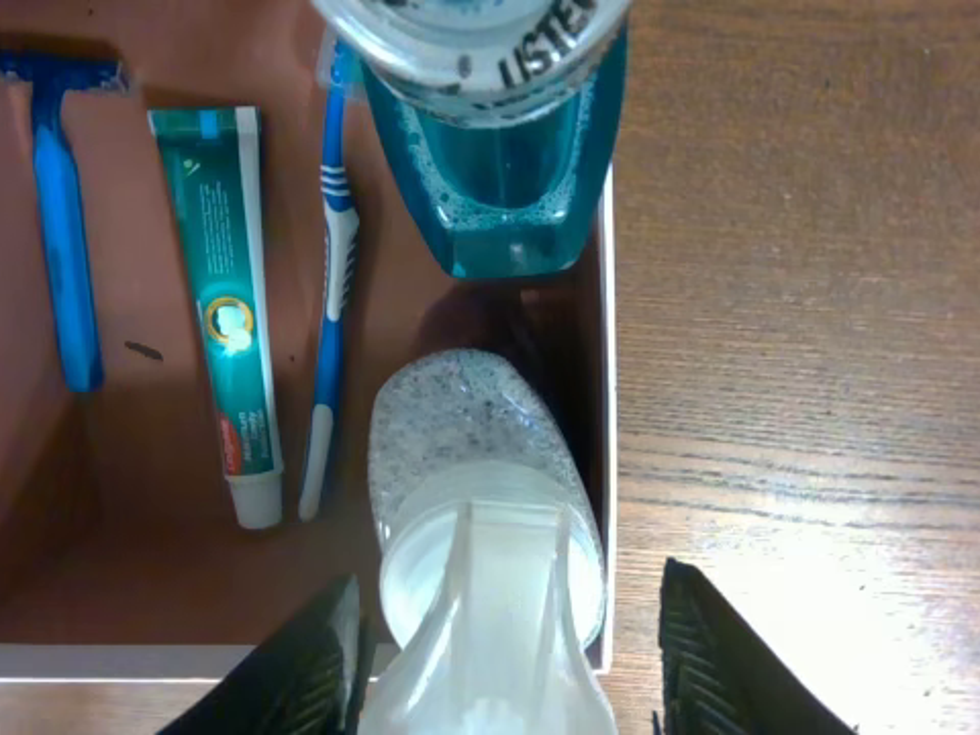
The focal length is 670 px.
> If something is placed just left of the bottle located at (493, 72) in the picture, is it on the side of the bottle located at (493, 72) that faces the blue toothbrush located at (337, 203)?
yes
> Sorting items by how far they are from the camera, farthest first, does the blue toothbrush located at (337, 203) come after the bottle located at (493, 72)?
no
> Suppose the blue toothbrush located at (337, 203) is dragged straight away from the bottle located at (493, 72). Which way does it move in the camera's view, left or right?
left
